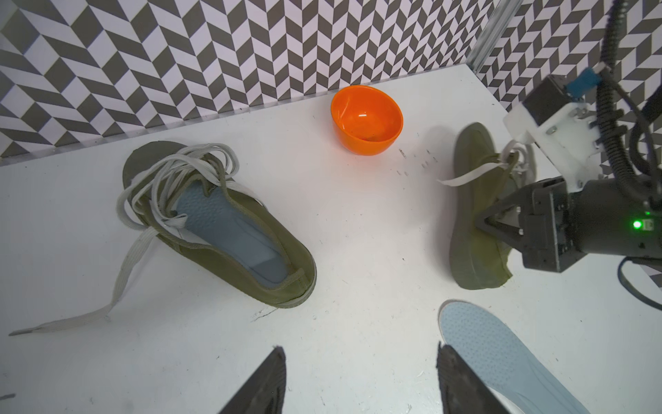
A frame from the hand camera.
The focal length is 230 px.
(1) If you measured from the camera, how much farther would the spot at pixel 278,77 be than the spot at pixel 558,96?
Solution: 20.7 cm
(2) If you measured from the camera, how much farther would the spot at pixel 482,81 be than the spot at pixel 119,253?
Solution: 35.1 cm
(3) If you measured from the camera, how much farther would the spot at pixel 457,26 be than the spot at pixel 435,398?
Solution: 23.9 cm
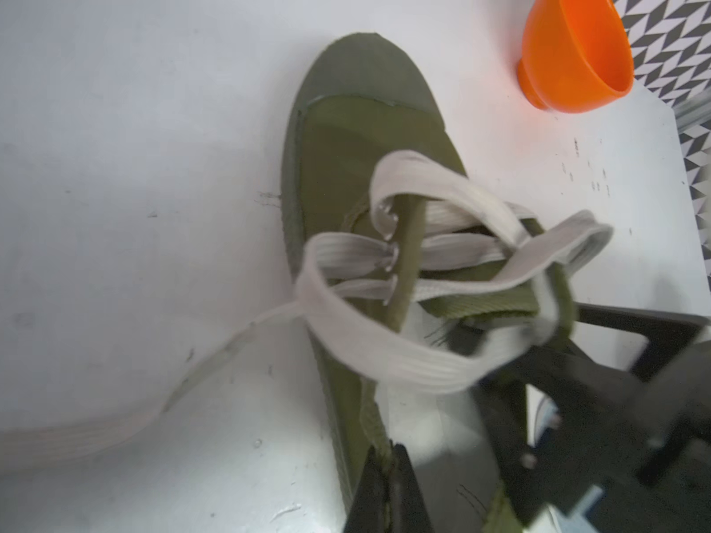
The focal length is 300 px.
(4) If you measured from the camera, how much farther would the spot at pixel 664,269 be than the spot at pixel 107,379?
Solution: 26.9 cm
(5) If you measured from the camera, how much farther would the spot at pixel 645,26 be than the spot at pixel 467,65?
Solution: 13.4 cm
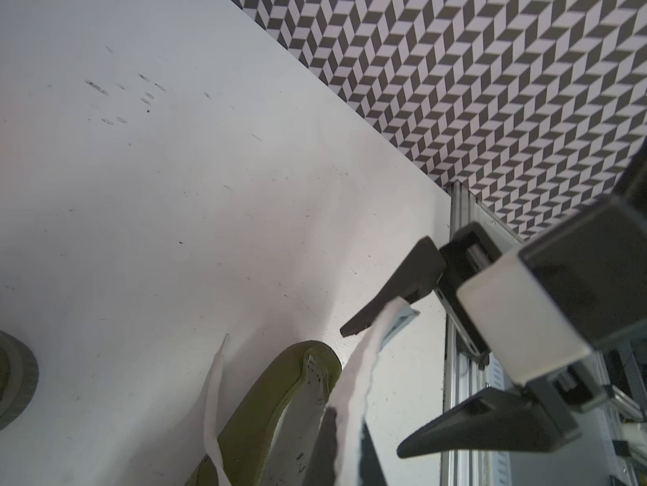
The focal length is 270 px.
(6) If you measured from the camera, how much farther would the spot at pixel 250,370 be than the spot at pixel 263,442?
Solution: 8.0 cm
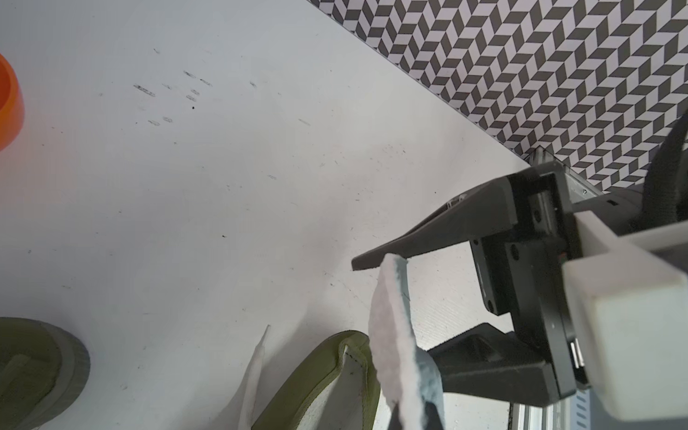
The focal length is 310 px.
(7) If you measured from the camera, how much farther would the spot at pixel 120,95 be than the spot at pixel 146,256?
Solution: 6.1 cm
